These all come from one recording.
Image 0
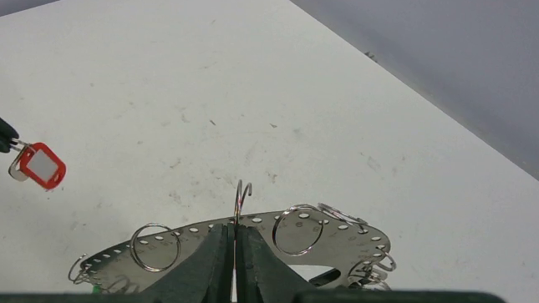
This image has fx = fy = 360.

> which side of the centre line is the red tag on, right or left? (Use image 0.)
left
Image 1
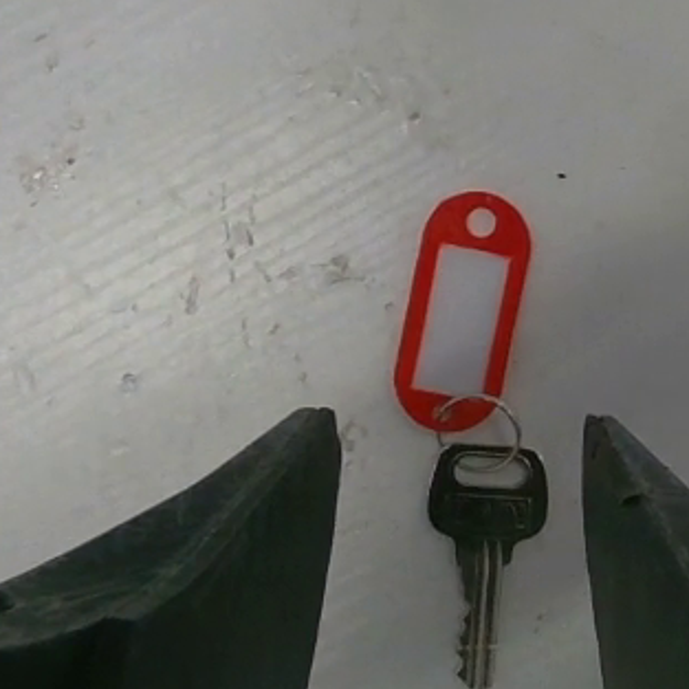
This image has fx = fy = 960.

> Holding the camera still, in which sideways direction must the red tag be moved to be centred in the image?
left
